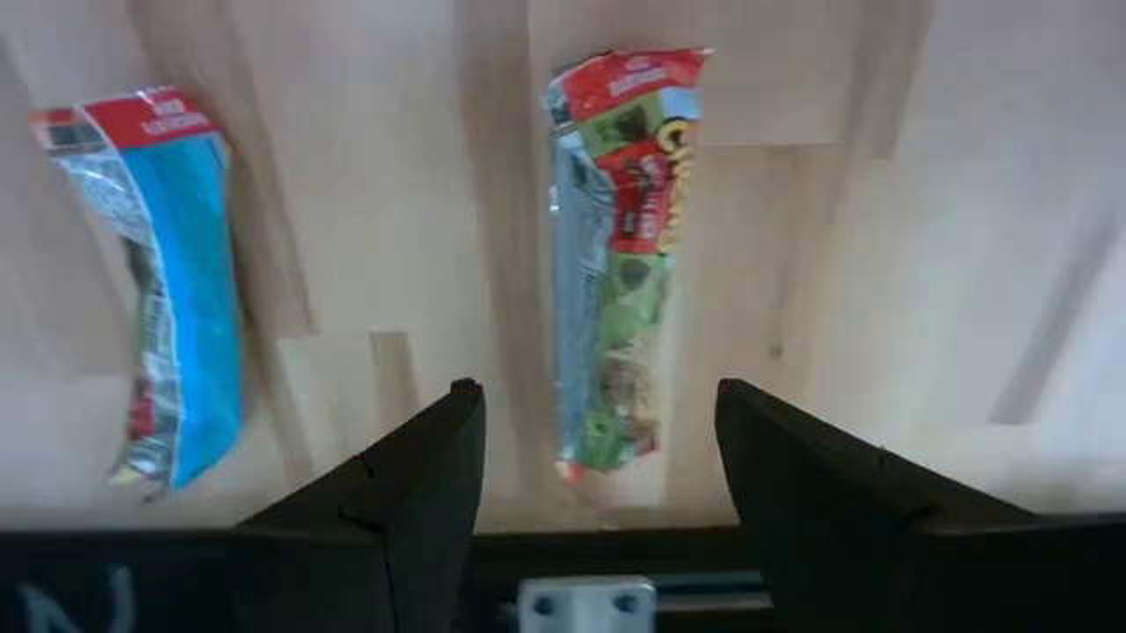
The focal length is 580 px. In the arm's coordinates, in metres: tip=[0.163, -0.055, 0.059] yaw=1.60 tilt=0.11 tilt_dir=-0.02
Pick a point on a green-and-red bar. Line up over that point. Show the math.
Green-and-red bar: pixel (614, 264)
Where the gripper would land: (602, 306)
Error right in the image: about 0.003 m
Error up in the image: about 0.012 m
Image right, in the arm's axes = (cos(yaw), sin(yaw)) = (cos(1.60), sin(1.60)) = (-0.029, 1.000)
Image up, in the arm's axes = (-sin(yaw), cos(yaw)) = (-1.000, -0.029)
Move = error right * image right + error up * image up = 0.003 * (-0.029, 1.000) + 0.012 * (-1.000, -0.029) = (-0.012, 0.003) m
Goal = tip + move = (0.163, -0.055) + (-0.012, 0.003) = (0.151, -0.052) m
Distance to move = sqrt((-0.012)^2 + 0.003^2) = 0.012 m
Already lined up (within 0.02 m)? 0.012 < 0.02, so yes
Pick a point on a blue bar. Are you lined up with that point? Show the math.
Blue bar: pixel (168, 280)
Where the gripper would land: (602, 306)
Error right in the image: about -0.109 m
Error up in the image: about 0.010 m
Image right, in the arm's axes = (cos(yaw), sin(yaw)) = (cos(1.60), sin(1.60)) = (-0.029, 1.000)
Image up, in the arm's axes = (-sin(yaw), cos(yaw)) = (-1.000, -0.029)
Move = error right * image right + error up * image up = -0.109 * (-0.029, 1.000) + 0.010 * (-1.000, -0.029) = (-0.007, -0.109) m
Goal = tip + move = (0.163, -0.055) + (-0.007, -0.109) = (0.156, -0.164) m
Distance to move = sqrt((-0.007)^2 + (-0.109)^2) = 0.109 m
Lined up (within 0.02 m)? 0.109 >= 0.02, so no
